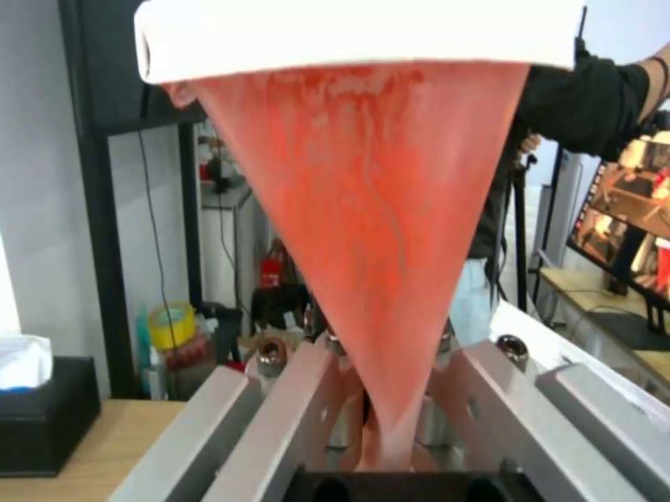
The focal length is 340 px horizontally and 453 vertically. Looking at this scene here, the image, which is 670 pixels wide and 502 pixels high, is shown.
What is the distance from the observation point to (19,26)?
0.61 meters

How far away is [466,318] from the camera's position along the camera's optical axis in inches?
36.65

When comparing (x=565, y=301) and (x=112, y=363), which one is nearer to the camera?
(x=112, y=363)

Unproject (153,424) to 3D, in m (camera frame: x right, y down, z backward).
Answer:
(-0.356, 0.252, -0.651)

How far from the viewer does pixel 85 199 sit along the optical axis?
713 millimetres

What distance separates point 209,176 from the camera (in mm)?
1897

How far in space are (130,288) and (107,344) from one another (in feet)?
0.70

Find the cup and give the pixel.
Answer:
(370, 209)

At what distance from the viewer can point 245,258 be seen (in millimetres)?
2031

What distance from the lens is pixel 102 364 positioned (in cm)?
86.9

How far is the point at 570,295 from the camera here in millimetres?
1298

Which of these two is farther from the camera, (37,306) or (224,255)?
(224,255)

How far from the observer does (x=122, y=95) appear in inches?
26.95

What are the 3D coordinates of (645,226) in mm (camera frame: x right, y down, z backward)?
(1015, -60, -1101)

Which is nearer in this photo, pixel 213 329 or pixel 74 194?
pixel 74 194

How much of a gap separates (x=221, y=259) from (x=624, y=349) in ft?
5.48

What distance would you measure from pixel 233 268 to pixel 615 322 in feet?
5.40

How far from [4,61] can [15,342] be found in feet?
1.21
